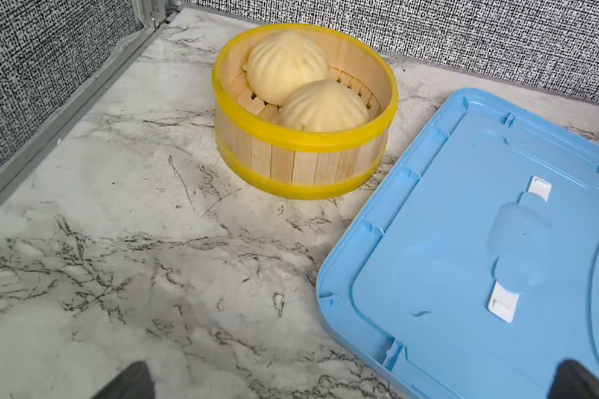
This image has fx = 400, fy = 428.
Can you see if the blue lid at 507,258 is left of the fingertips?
no
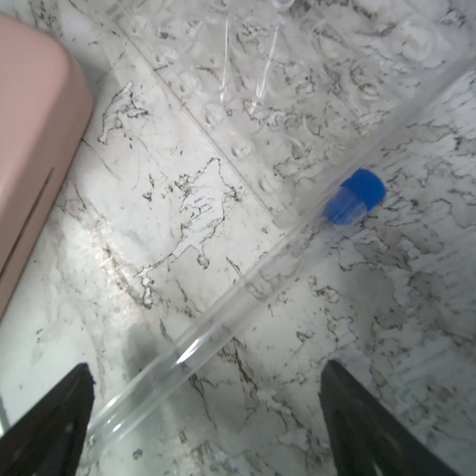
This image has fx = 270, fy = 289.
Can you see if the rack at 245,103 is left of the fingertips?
no
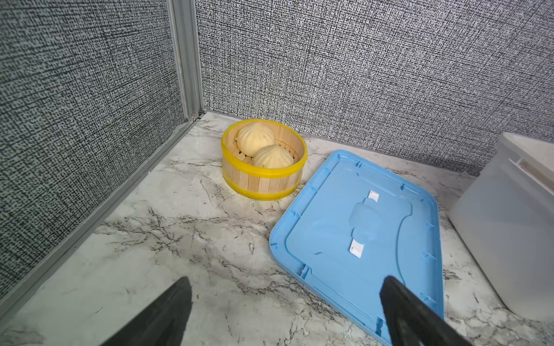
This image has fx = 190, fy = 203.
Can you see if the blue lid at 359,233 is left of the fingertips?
no
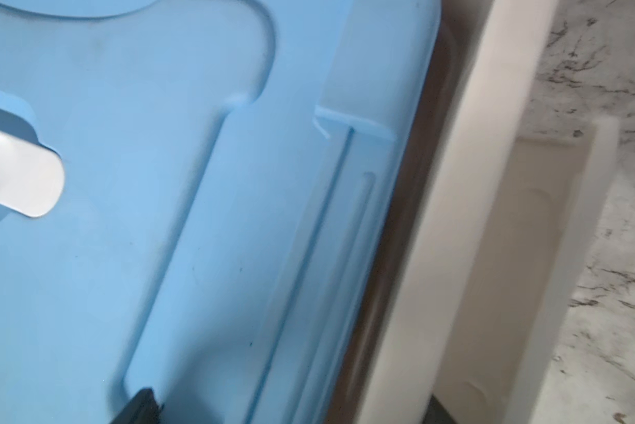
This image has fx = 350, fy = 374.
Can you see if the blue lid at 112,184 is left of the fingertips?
yes
